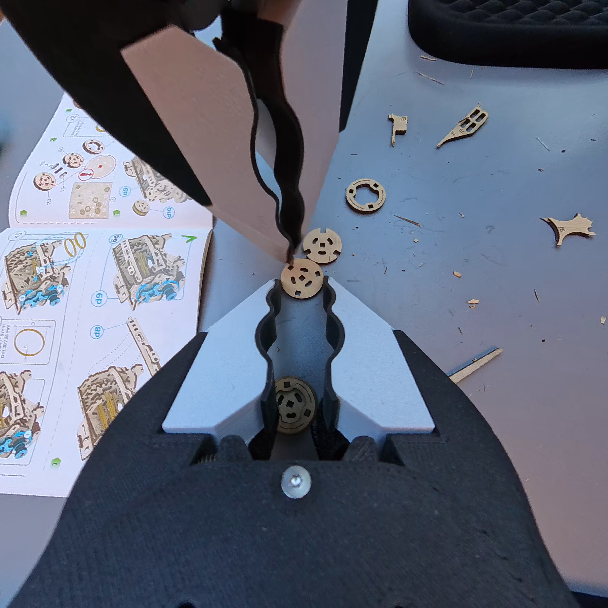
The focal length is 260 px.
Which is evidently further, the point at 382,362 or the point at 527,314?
the point at 527,314

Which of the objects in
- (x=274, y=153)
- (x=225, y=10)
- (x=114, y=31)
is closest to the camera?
(x=114, y=31)

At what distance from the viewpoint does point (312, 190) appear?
111 mm

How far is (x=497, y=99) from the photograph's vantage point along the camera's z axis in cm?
18.8

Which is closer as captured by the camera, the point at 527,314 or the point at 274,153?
the point at 274,153

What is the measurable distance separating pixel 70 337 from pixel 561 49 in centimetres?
38.3

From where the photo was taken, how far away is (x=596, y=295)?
0.476 ft

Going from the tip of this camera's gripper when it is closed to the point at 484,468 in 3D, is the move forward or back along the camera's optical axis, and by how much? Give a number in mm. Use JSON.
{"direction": "back", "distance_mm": 97}

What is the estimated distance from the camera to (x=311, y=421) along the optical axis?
0.130 meters

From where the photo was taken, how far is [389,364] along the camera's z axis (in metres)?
0.080

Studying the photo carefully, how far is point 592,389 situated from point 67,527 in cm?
21.1

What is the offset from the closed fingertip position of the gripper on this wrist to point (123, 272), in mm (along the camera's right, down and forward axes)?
(-110, -5, 4)

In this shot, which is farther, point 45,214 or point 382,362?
point 45,214

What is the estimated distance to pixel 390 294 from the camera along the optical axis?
0.496 feet

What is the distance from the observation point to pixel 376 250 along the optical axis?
0.160 metres

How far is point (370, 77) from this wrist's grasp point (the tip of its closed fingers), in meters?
0.178

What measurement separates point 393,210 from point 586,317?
0.403ft

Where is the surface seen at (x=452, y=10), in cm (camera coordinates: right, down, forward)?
(11.0, -21.7, 18.9)

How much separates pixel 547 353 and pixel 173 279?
21.5cm

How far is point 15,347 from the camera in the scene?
0.489ft

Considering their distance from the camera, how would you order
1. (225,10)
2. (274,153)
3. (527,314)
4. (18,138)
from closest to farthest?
1. (225,10)
2. (274,153)
3. (527,314)
4. (18,138)

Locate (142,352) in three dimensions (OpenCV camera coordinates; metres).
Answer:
(-0.093, 0.028, 0.146)

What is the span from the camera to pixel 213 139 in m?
0.073

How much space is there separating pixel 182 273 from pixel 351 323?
0.363 ft

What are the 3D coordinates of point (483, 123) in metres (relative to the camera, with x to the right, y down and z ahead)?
(0.128, -0.128, 0.181)

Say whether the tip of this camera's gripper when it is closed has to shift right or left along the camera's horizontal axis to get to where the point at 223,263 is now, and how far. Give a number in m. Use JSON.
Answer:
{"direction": "left", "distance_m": 0.051}

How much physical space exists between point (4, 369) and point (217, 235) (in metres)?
0.143
